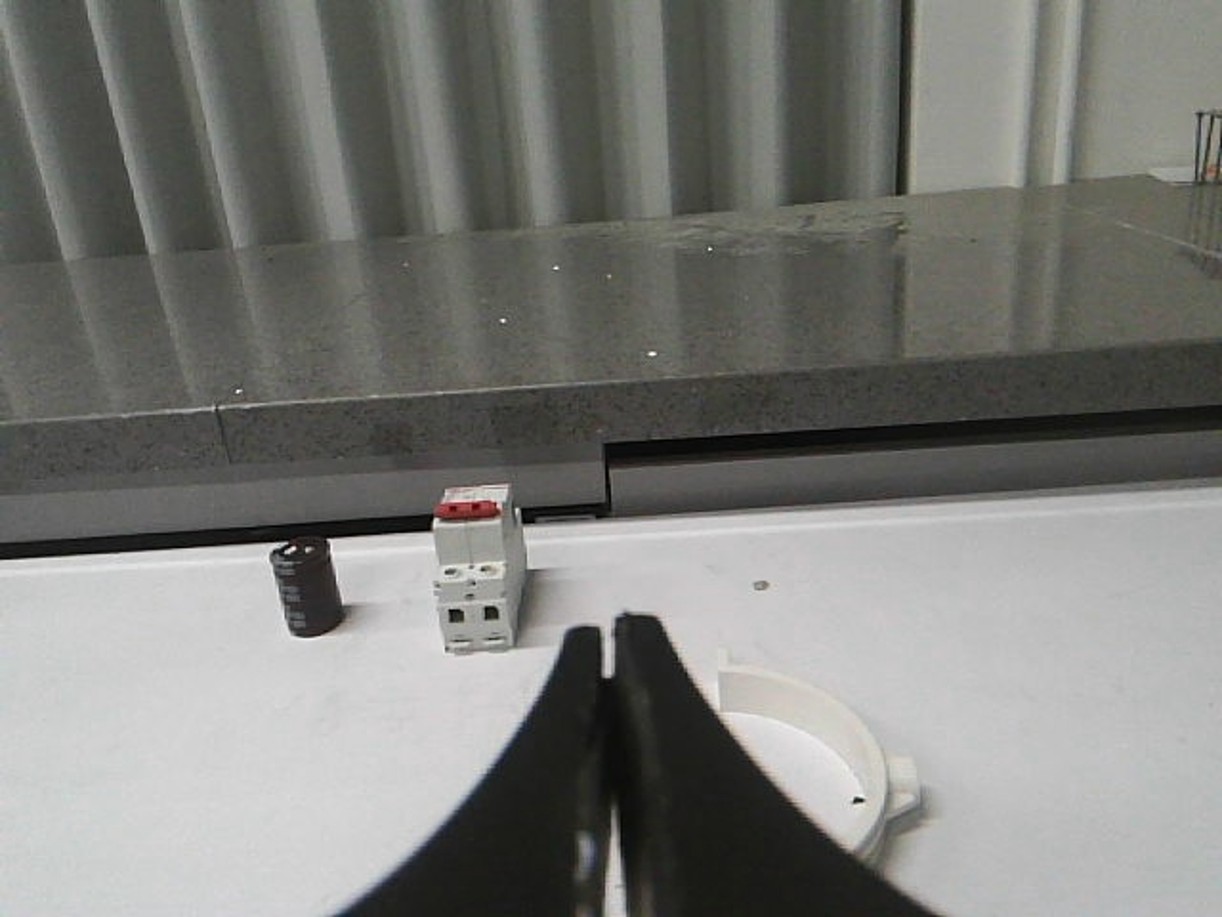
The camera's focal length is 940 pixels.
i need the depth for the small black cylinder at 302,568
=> 19.5 inches
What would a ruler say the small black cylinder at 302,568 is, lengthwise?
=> 2.0 inches
